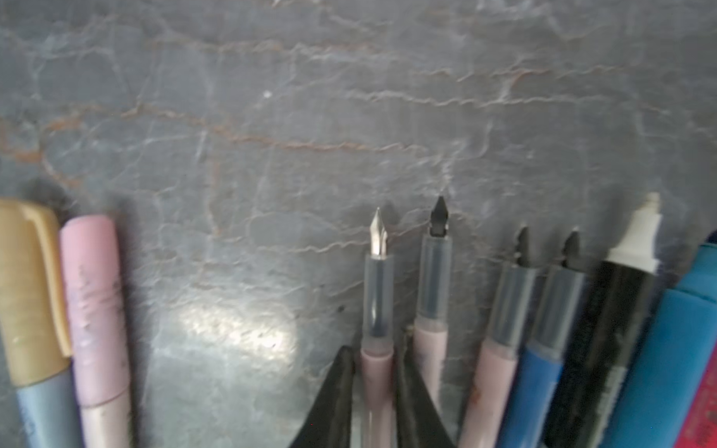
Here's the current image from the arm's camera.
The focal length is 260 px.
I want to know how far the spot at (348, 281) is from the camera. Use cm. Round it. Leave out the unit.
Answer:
10
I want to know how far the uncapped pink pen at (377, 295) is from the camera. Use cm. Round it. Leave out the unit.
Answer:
9
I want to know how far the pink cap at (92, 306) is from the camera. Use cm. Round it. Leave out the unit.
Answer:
9
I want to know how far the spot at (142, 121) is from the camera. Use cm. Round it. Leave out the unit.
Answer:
10
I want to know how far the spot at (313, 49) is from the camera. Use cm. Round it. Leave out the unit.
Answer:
9
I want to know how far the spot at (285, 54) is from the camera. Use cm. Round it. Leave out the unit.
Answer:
9
